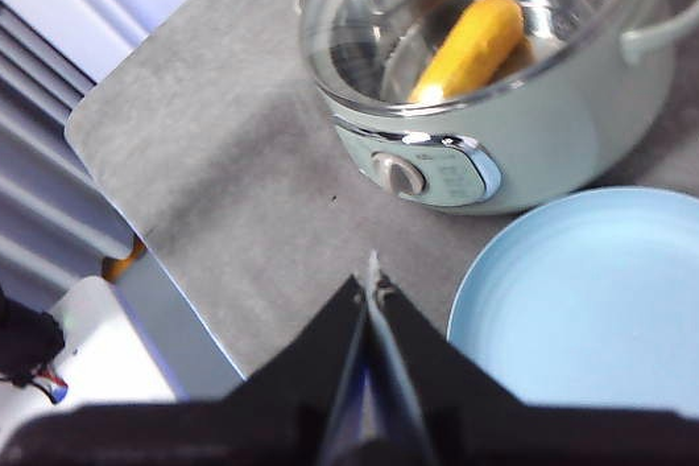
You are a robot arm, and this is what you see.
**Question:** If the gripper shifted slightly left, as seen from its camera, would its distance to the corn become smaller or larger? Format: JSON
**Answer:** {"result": "larger"}

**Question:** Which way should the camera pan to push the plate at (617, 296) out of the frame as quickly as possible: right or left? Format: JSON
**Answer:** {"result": "left"}

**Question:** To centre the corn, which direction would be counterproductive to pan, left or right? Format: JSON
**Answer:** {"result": "left"}

